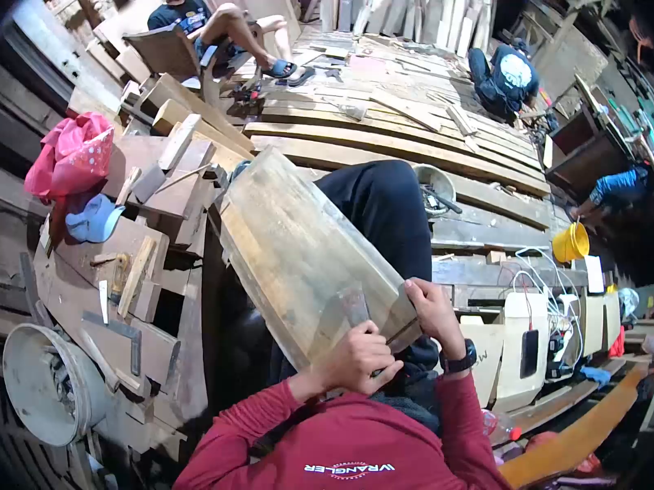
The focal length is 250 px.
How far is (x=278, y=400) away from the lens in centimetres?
35.2

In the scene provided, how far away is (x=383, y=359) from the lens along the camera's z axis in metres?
0.315

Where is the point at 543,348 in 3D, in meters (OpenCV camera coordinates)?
(0.742, 0.358, 0.557)

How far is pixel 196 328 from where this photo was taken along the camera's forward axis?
0.693 meters

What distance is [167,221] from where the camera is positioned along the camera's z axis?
0.613m

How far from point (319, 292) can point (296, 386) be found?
178 millimetres

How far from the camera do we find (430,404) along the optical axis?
0.353 meters

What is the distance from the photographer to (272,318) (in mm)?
501

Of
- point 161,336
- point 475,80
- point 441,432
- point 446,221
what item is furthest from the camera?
point 475,80

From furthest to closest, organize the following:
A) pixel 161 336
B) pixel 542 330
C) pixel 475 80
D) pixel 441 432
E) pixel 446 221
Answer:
pixel 475 80 > pixel 446 221 > pixel 542 330 > pixel 161 336 > pixel 441 432

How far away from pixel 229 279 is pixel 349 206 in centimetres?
63.3

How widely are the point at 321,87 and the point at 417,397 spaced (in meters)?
1.756

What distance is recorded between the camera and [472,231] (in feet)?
4.371

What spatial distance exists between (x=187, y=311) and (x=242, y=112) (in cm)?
150.0

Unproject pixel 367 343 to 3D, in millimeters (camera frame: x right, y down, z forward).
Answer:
(58, 139, 332)

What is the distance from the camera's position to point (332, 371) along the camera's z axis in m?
0.332

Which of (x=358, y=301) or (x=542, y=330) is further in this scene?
(x=542, y=330)

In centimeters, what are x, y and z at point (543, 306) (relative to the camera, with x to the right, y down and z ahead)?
(79.2, 22.9, 63.7)

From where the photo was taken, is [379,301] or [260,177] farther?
[260,177]

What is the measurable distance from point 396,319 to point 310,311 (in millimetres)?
159

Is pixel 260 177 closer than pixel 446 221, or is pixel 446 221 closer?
pixel 260 177

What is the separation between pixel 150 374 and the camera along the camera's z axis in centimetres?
40.8

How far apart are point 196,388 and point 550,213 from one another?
272.2 centimetres
